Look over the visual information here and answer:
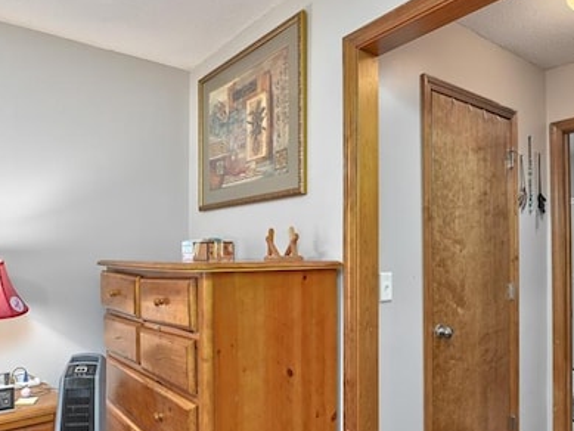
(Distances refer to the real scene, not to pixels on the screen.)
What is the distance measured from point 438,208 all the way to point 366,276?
67 cm

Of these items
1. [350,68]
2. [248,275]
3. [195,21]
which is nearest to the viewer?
[248,275]

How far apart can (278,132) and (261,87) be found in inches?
10.8

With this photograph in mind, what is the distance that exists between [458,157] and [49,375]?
2346 mm

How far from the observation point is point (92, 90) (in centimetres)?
241

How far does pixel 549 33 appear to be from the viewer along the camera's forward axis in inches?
96.1

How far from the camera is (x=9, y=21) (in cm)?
216

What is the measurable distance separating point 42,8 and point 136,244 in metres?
1.26

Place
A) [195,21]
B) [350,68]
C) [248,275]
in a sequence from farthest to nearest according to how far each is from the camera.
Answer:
[195,21], [350,68], [248,275]

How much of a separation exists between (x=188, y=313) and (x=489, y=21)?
2.02 m

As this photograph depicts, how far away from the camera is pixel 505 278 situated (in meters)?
2.46

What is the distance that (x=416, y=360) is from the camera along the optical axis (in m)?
1.93

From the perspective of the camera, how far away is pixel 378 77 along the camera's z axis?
5.96 feet

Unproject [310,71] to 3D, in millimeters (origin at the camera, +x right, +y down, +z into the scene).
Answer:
(92, -597, 1909)

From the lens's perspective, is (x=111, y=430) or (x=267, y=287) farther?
(x=111, y=430)

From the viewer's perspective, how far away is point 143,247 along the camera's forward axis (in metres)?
2.54

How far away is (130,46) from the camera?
2466 mm

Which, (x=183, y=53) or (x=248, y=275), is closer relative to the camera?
(x=248, y=275)

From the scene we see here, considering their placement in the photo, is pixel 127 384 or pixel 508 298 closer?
pixel 127 384

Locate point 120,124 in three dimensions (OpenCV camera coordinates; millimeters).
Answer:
(-959, -514, 2497)

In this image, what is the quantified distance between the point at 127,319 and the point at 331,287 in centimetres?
88

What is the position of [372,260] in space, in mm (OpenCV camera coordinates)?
(315, 173, 1669)

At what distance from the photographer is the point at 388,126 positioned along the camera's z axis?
1.91 metres
